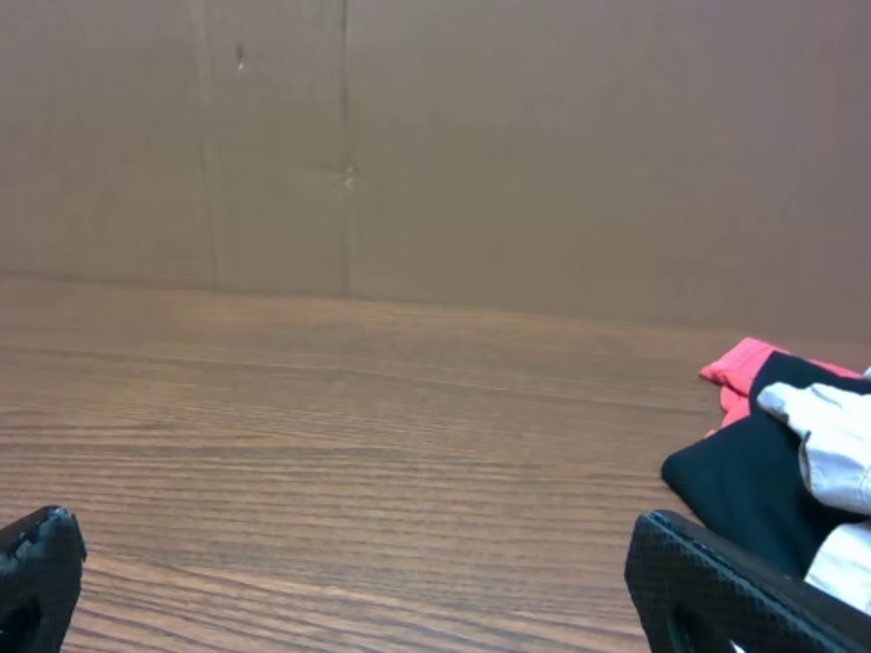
How far does the hand have to reach forward to get level with the black garment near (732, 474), in m? Leave out the unit.
0.220

What's the left-right separation from the fingertips to the black garment, in m? Leave out the unit. Positive means right.
0.232

